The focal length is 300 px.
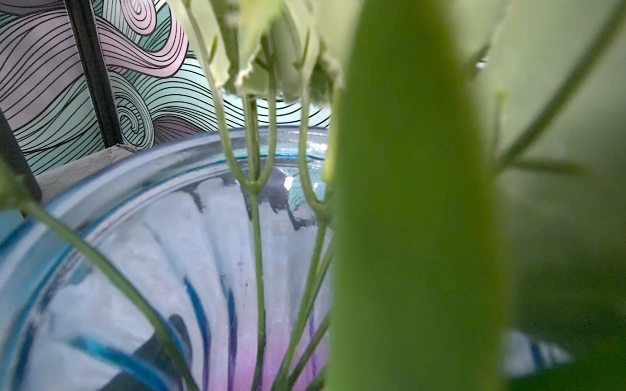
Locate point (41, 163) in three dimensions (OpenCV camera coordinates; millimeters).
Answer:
(-523, -57, 516)

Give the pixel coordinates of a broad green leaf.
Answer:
(416, 229)

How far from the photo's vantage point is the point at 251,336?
0.838 feet

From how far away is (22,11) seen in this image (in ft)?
1.379

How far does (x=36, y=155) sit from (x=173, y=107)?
0.278m

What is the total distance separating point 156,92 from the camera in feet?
1.710

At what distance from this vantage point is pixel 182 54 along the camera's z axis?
0.461 meters

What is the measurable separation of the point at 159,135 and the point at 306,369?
1.952ft

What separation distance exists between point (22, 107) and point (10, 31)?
0.118 m

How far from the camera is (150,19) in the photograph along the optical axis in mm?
454

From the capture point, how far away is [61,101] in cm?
51.0

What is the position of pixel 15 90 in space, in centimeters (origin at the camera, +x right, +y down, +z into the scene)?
(-51.3, -16.8, 44.7)

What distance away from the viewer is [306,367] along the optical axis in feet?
0.257

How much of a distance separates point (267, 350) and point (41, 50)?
60.0 cm

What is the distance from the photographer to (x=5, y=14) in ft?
1.325
